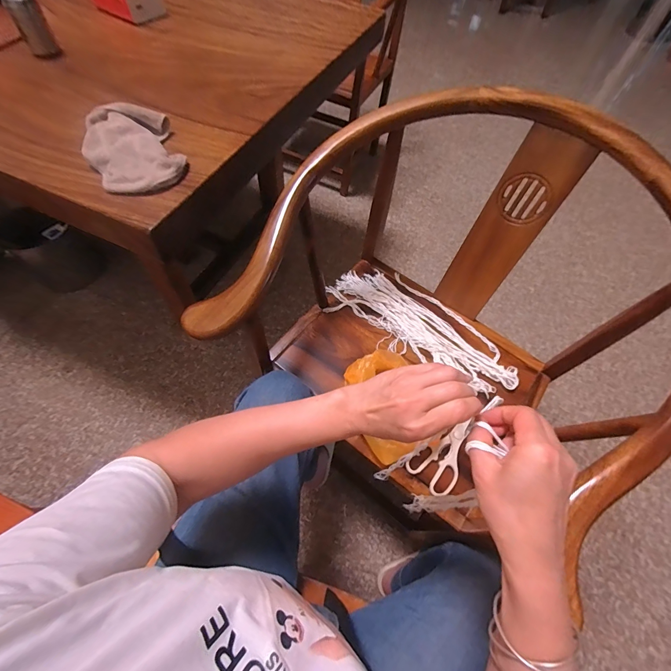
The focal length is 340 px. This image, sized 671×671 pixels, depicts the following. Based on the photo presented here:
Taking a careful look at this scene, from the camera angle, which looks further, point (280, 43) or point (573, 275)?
point (573, 275)

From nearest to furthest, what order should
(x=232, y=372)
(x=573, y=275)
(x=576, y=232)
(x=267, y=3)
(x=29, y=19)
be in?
(x=29, y=19), (x=267, y=3), (x=232, y=372), (x=573, y=275), (x=576, y=232)

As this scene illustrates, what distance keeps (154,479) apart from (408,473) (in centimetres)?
45.9

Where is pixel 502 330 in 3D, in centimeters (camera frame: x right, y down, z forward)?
(67.1, -2.2, 135.2)

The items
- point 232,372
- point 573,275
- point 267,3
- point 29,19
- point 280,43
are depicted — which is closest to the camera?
point 29,19

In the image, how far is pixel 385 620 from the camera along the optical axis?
1.612 feet

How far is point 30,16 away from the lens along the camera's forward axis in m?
0.580

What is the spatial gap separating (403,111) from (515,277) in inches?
46.50

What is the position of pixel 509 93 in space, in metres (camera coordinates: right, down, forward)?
(0.273, -0.378, 0.527)

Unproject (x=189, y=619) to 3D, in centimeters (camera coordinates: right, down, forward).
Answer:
(-8.9, 17.2, 20.5)

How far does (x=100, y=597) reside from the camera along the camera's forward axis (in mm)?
202

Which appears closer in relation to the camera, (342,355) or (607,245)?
(342,355)

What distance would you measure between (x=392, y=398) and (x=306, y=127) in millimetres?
1974

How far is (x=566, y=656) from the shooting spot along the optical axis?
0.753 ft

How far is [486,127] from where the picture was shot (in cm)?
214.6

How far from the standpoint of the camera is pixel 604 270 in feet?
5.028

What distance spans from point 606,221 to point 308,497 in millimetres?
1969

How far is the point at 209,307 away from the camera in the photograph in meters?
0.509

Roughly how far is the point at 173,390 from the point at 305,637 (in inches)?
42.48

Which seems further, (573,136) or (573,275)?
(573,275)

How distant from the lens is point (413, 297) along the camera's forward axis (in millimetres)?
828

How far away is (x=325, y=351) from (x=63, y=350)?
3.688 ft

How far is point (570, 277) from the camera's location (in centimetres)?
150.7
